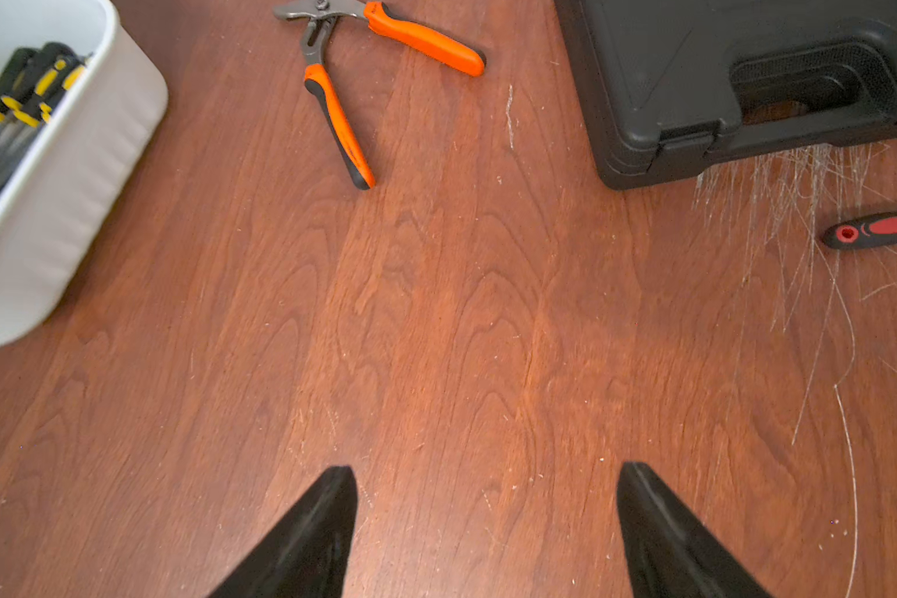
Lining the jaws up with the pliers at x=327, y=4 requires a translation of 14.0 cm left and 12.5 cm up.
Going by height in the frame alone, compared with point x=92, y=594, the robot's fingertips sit higher.
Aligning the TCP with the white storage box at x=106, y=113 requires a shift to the left.
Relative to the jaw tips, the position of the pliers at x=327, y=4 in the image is higher.
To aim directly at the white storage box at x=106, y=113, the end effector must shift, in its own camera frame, up.
